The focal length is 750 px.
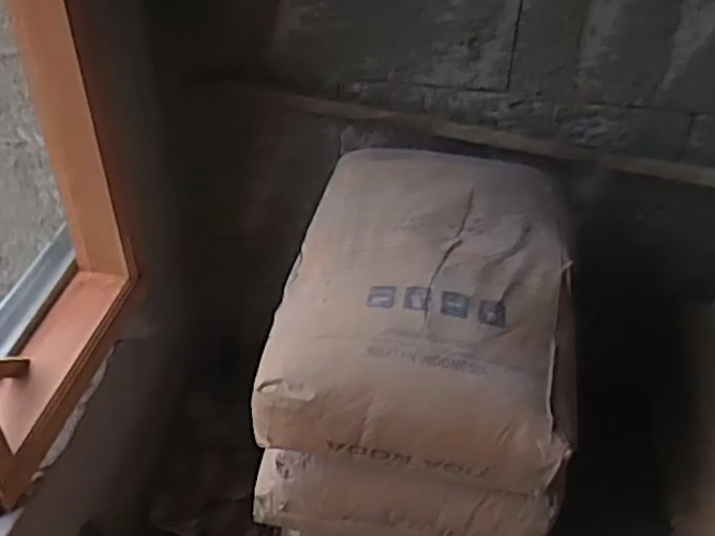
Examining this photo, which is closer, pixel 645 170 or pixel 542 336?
pixel 542 336

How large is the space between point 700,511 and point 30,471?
37.48 inches

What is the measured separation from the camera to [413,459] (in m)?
0.87

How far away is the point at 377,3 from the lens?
1218 millimetres

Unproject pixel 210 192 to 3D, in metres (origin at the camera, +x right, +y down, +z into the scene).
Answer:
(-0.290, -0.149, 1.489)

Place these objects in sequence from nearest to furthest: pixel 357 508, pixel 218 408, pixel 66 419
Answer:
pixel 357 508 → pixel 66 419 → pixel 218 408

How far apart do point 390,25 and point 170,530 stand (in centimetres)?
103.4

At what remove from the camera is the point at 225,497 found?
148.8 cm

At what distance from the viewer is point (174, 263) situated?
1538mm

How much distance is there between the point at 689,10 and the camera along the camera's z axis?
1146 millimetres

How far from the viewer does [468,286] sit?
36.11 inches

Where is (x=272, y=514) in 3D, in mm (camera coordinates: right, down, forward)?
(-122, 355, 1090)

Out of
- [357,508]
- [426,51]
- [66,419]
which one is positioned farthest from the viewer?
[426,51]

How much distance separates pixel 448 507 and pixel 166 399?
778 mm

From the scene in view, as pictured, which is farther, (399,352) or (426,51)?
(426,51)

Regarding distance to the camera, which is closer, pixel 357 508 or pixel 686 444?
pixel 357 508

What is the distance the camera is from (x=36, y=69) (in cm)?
106.5

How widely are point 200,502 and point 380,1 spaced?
1.00 metres

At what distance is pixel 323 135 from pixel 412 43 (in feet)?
0.78

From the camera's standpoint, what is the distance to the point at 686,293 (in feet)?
4.53

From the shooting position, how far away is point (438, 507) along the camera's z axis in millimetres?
968

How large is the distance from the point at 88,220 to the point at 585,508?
3.334 ft

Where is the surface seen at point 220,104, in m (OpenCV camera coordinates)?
(-0.257, -0.306, 1.413)
